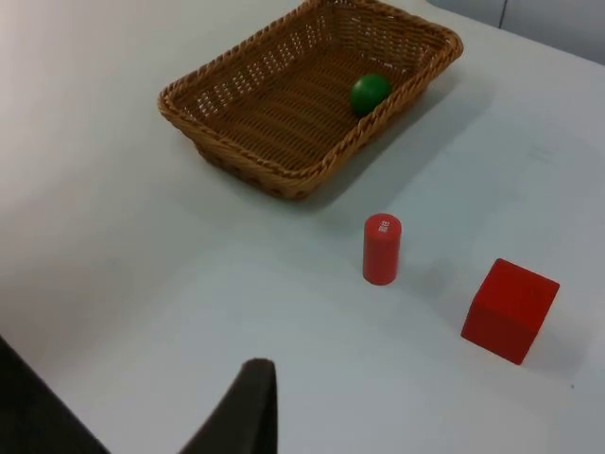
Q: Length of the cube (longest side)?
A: Somewhere around 6.6 cm.
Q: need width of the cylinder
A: Around 2.8 cm, I'd say.
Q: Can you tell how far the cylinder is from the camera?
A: It's roughly 44.4 cm from the lens.
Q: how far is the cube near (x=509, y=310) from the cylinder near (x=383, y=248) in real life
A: About 10.1 cm apart.
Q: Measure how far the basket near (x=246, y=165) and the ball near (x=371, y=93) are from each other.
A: Estimated: 16.6 cm.
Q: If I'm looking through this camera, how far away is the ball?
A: Looks like 57.9 cm.
